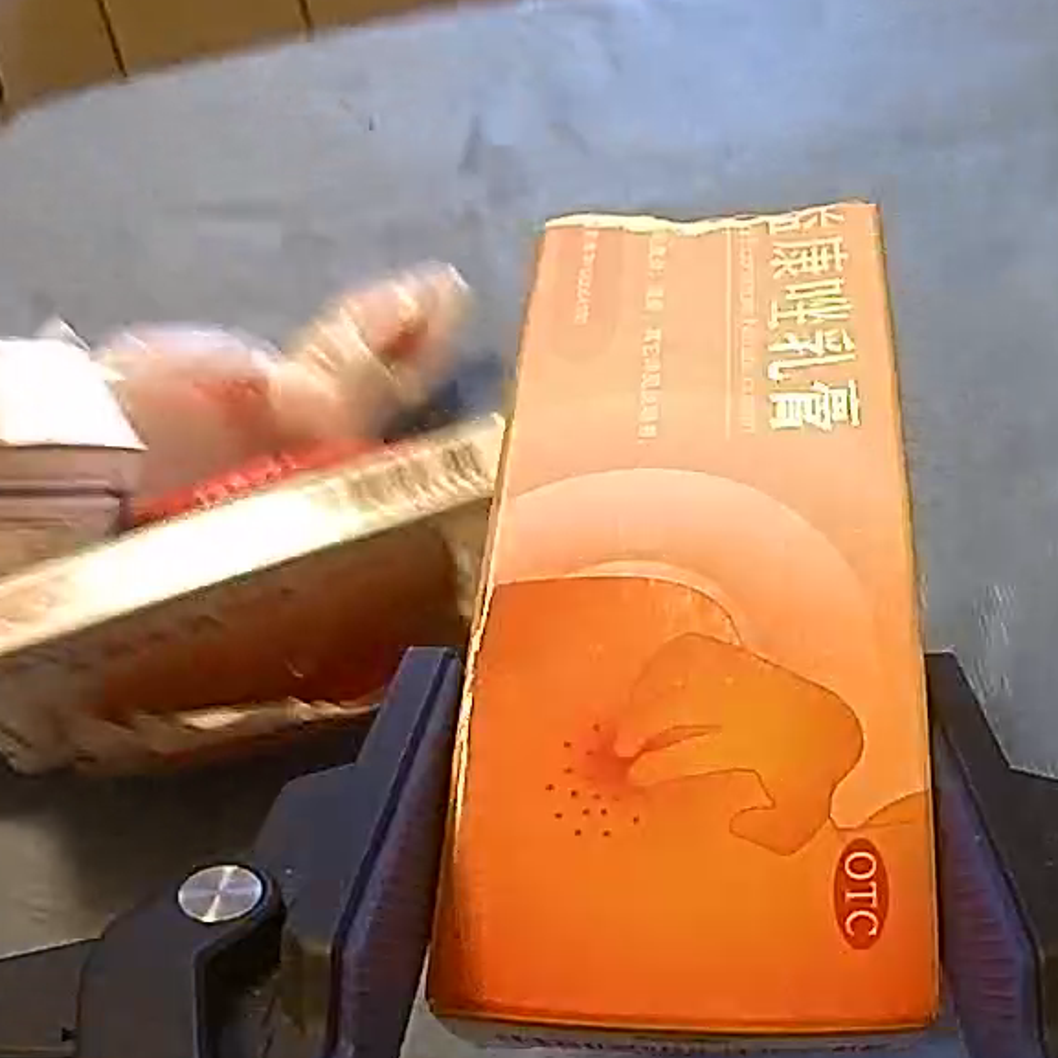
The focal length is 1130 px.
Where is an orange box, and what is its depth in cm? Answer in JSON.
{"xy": [687, 812], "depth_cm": 9.5}
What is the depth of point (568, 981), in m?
0.086
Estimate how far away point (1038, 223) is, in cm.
31.7
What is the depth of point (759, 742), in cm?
9.9
